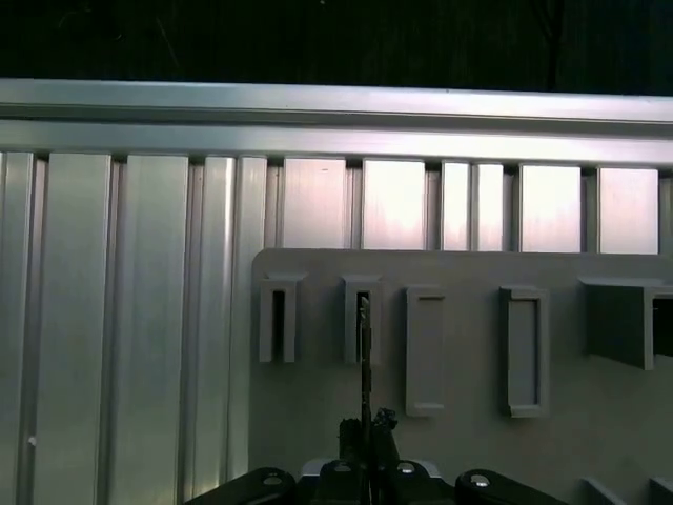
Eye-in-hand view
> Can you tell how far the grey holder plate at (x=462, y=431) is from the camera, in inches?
7.8
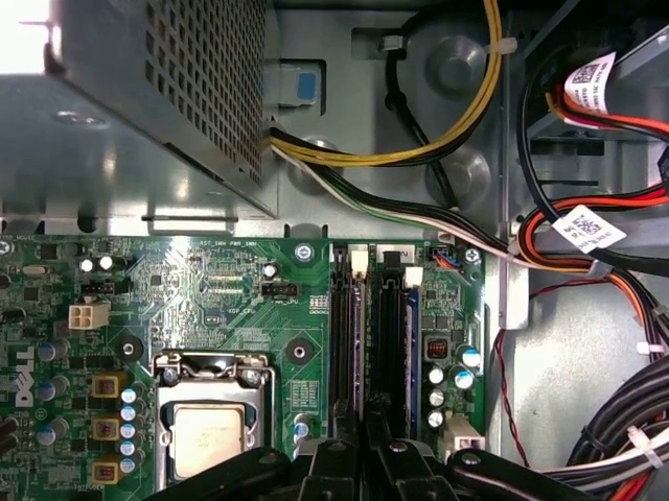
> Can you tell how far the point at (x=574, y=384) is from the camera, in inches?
7.6
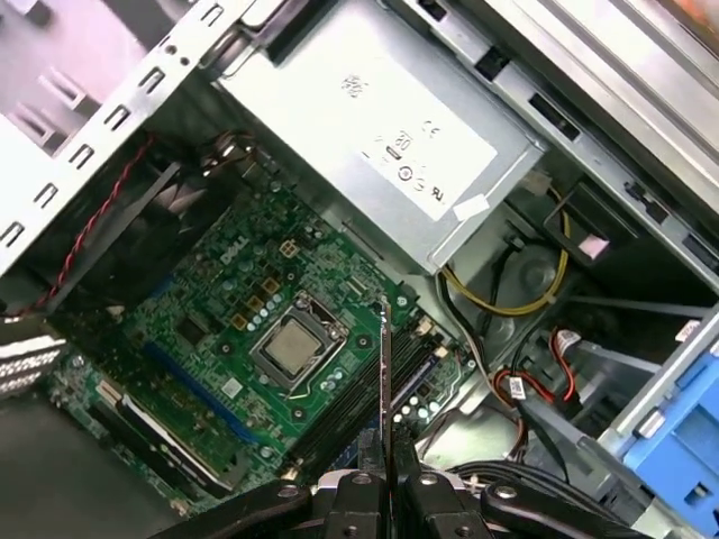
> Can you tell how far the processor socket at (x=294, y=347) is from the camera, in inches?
13.3
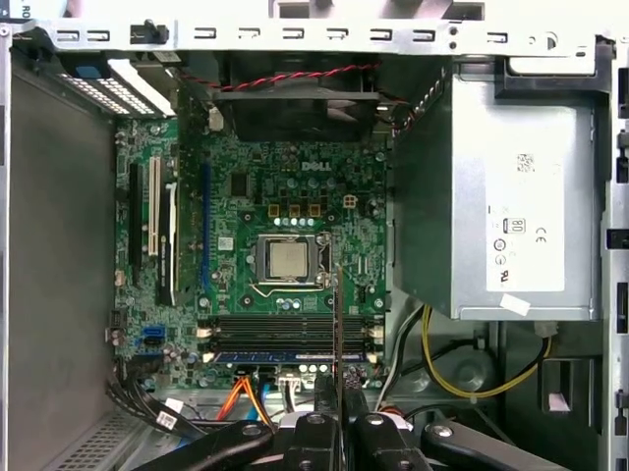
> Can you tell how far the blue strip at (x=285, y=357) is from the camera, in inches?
13.0
